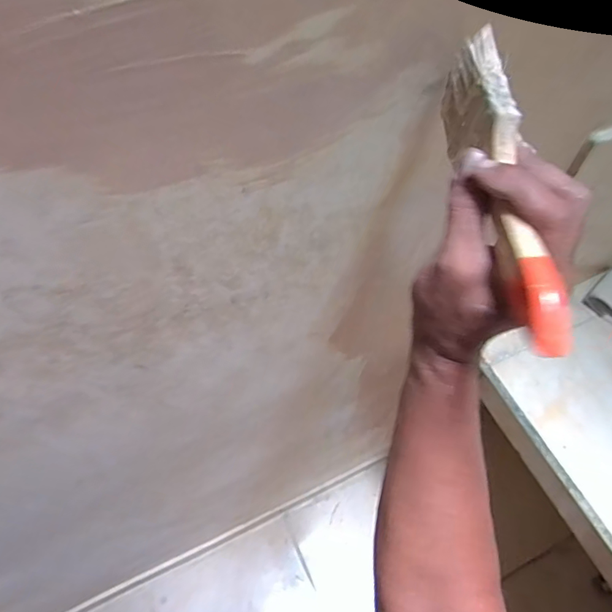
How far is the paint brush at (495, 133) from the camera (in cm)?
27.5
